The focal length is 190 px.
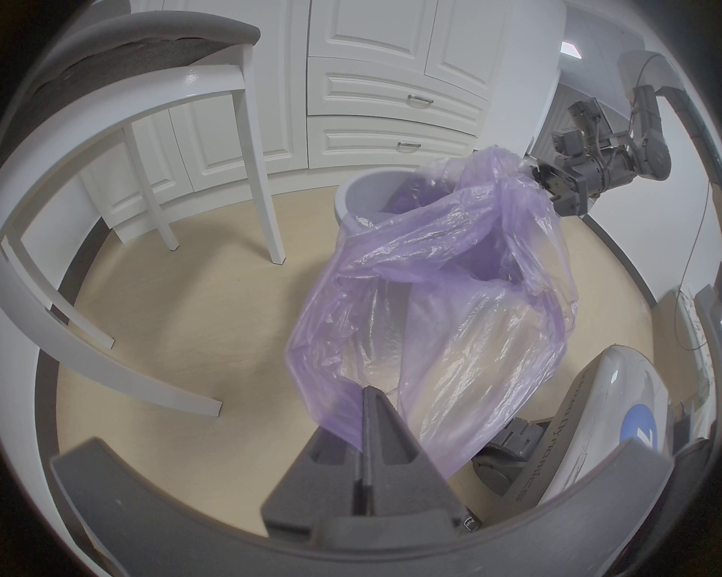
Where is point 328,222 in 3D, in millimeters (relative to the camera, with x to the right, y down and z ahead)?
(-95, -199, 554)

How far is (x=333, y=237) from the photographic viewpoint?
512 millimetres

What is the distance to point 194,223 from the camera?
0.51 meters

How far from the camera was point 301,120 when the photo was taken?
464 millimetres

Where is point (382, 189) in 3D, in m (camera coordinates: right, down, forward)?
(0.029, -0.130, 0.236)

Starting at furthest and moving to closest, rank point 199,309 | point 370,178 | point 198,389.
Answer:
point 199,309 → point 198,389 → point 370,178

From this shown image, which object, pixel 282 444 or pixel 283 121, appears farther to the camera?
pixel 283 121

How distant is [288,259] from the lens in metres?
0.45

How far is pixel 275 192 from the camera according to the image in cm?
63.4

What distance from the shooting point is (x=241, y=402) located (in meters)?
0.26

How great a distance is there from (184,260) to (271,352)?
0.39 meters

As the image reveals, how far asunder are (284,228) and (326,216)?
13.3 centimetres

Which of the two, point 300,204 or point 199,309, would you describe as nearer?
point 199,309

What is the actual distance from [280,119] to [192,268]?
0.49 m

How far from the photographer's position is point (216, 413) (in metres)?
0.23

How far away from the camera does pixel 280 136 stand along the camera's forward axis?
1.581 ft

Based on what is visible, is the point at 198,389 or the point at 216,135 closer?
the point at 198,389

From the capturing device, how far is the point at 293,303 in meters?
0.38

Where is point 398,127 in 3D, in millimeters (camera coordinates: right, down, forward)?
(139, -598, 586)

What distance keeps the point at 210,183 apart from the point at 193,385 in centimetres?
59.9

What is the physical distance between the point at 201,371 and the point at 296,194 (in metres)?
0.62

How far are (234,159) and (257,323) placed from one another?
0.53 metres

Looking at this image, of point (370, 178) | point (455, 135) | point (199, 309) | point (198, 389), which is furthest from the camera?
point (455, 135)
